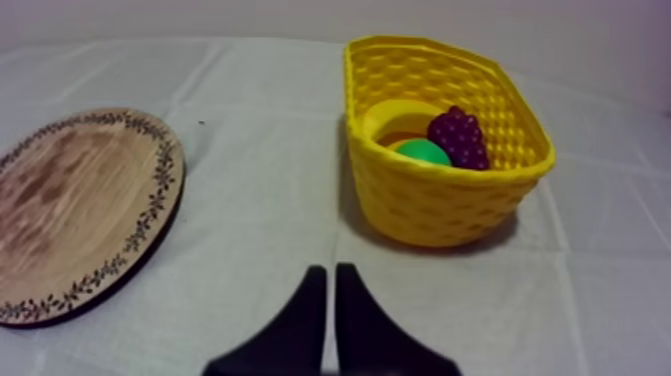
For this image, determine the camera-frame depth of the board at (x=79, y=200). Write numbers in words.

Thirty-three centimetres.

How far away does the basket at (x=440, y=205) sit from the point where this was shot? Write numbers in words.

Twenty-eight centimetres.

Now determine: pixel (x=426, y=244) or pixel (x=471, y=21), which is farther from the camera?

Pixel (x=471, y=21).

